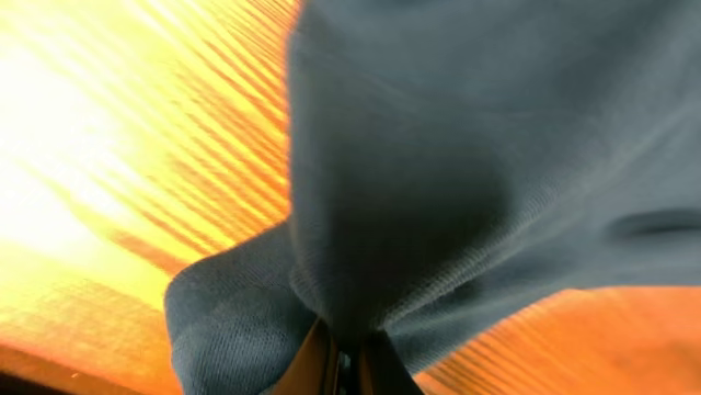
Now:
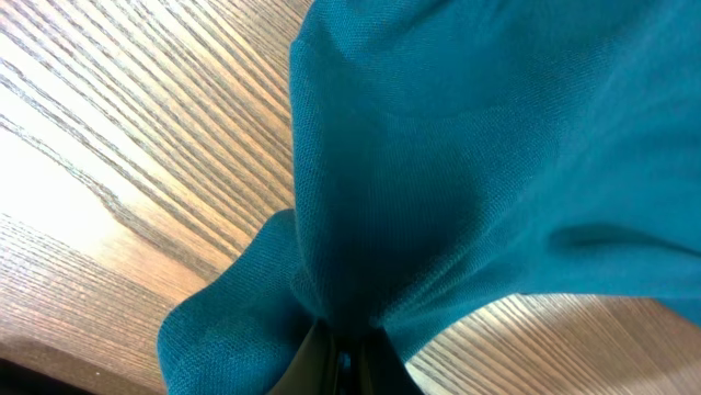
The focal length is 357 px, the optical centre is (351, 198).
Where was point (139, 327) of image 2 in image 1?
[113, 329]
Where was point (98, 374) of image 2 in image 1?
[74, 376]
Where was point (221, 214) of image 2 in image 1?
[190, 210]
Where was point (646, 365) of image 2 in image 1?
[671, 361]
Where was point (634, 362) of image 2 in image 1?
[658, 357]
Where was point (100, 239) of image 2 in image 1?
[58, 240]
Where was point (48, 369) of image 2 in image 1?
[21, 372]
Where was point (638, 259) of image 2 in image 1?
[670, 252]
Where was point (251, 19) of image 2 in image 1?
out of view
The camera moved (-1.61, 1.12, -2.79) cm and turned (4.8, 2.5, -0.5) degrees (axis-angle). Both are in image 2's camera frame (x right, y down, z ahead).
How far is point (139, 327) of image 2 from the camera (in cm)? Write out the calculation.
In image 1: (113, 329)
Lens distortion: small
Without the rotation = (113, 329) rotated by (-4.8, -2.5, 0.5) degrees = (79, 367)
Parallax in x = 79 - 139 = -60 px
Pixels from centre = 79 - 351 = -272 px
Depth = (focal length * move right - pixels from centre * move ahead) / parallax = (357 * (-1.61) - (-272) * (-2.79)) / (-60) = (-574.77 - 758.88) / (-60) = -1333.65 / (-60) = 22.2 cm
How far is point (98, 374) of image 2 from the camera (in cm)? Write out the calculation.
In image 1: (74, 376)
Lens distortion: small
Without the rotation = (74, 376) rotated by (-4.8, -2.5, 0.5) degrees = (32, 420)
Parallax in x = 32 - 98 = -66 px
Pixels from centre = 32 - 351 = -319 px
Depth = (focal length * move right - pixels from centre * move ahead) / parallax = (357 * (-1.61) - (-319) * (-2.79)) / (-66) = (-574.77 - 890.01) / (-66) = -1464.78 / (-66) = 22.2 cm
